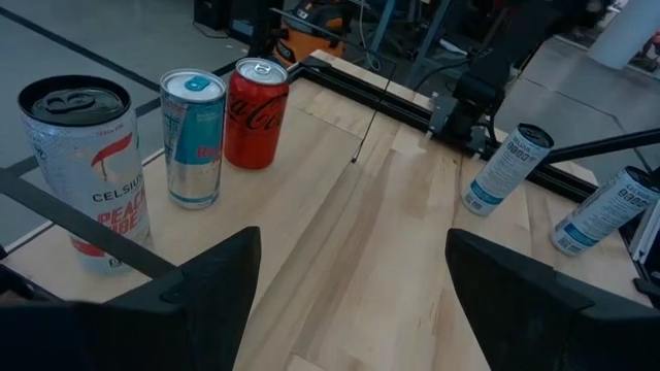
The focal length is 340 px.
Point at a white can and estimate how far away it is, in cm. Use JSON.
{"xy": [526, 147], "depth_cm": 46.5}
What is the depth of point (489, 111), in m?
0.65
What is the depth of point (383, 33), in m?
2.98
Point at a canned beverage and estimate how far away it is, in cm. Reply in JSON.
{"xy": [78, 114], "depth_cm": 18.9}
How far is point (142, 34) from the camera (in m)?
2.44
